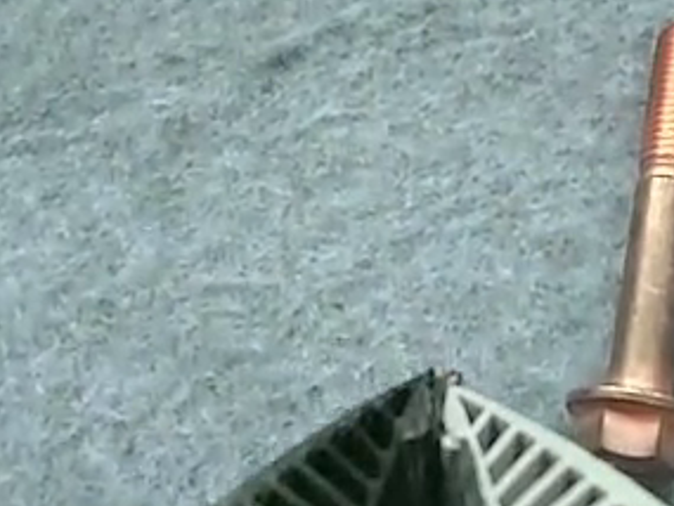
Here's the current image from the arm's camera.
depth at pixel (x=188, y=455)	191 millimetres
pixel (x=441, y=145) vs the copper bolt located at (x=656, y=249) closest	The copper bolt located at (x=656, y=249)
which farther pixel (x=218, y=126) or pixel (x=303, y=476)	Pixel (x=218, y=126)
